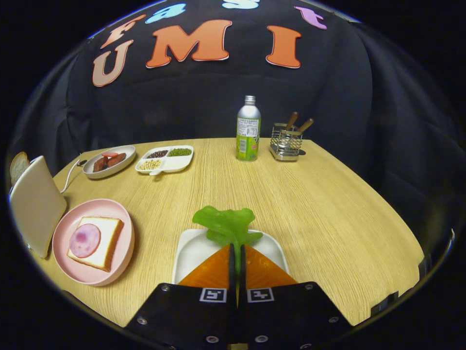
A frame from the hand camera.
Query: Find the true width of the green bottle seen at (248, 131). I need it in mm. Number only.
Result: 65
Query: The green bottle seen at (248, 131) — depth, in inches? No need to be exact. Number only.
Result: 16
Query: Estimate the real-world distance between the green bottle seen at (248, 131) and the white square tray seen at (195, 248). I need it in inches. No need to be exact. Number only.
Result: 14
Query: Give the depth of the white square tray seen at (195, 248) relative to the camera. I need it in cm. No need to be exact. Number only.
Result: 20
